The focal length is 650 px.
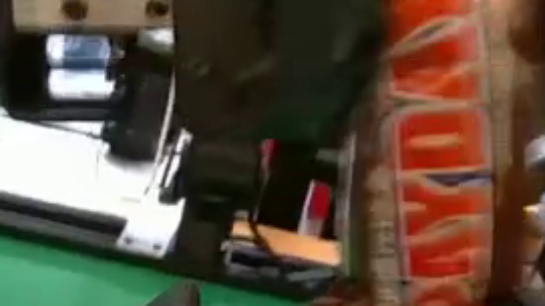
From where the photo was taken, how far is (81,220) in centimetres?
69.1

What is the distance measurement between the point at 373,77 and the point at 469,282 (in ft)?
0.122

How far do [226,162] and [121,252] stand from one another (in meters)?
0.144

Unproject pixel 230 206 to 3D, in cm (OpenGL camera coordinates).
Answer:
(-4.3, -5.4, -65.4)

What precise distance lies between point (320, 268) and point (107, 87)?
545 millimetres

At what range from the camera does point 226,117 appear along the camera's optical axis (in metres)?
0.151

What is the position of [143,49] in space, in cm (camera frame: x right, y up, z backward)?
(-3.5, 2.8, -17.7)

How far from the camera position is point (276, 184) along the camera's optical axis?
40.28 inches

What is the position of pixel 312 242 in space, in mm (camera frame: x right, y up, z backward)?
(50, -113, -812)

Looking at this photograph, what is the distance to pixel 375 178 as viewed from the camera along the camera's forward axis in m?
0.106

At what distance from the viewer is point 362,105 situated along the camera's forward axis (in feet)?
0.358

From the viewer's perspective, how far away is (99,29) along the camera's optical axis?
6.56 inches

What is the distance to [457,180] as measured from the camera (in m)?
0.102

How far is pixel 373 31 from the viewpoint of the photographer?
10.7 cm

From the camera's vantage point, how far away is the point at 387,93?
4.13 inches
